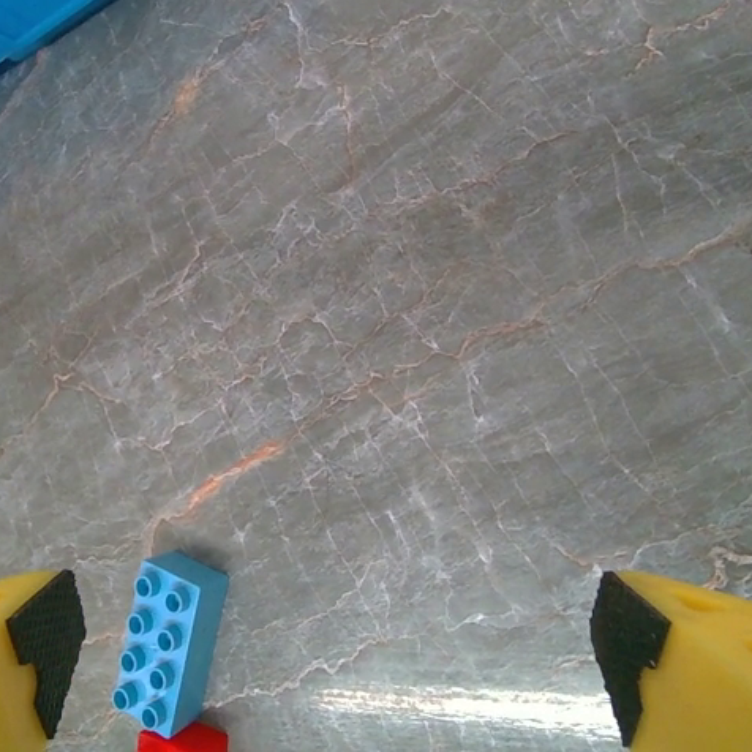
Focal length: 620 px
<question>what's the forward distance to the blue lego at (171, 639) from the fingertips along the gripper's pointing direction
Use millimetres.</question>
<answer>~101 millimetres</answer>
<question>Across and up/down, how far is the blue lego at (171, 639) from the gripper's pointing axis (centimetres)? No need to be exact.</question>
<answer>left 6 centimetres / down 13 centimetres</answer>
